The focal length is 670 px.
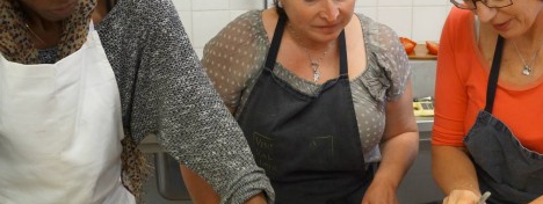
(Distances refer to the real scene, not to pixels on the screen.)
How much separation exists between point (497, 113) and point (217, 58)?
0.64 m

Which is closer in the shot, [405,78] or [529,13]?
[529,13]

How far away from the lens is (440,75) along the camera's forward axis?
4.88 ft

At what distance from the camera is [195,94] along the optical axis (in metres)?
1.10

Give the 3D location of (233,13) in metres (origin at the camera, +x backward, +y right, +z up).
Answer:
(-2.58, -0.14, 0.34)

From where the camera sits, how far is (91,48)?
1.09 m

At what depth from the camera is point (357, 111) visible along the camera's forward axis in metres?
1.55

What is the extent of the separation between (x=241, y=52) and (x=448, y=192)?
0.56m

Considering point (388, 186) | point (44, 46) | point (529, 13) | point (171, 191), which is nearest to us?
point (44, 46)

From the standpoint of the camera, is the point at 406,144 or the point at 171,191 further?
the point at 171,191

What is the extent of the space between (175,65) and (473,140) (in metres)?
0.70

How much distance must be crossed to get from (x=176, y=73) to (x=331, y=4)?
480mm

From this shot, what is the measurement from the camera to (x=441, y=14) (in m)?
2.66

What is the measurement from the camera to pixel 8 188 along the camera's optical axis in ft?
3.72

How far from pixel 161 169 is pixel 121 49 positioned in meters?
1.39

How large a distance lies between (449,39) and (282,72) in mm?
386

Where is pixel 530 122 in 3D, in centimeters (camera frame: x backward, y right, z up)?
(-136, 53, -4)

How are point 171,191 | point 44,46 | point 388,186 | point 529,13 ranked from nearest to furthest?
point 44,46
point 529,13
point 388,186
point 171,191

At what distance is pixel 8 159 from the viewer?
3.61ft

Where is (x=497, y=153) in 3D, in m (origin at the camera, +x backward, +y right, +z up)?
(-1.43, 0.49, -0.11)

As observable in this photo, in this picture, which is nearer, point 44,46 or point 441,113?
point 44,46

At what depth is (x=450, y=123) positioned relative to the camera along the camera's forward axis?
1484 mm

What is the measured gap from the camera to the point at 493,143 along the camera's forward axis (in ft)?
4.64
